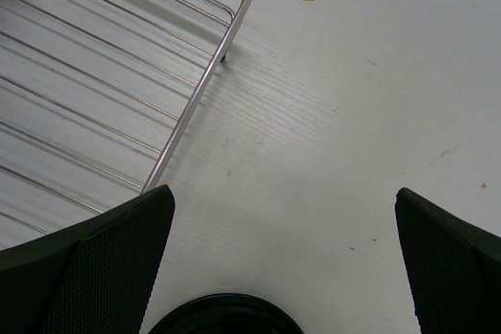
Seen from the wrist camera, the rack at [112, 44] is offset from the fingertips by 6.1 inches left.
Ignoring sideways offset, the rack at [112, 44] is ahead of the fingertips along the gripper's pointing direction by 7.5 inches.
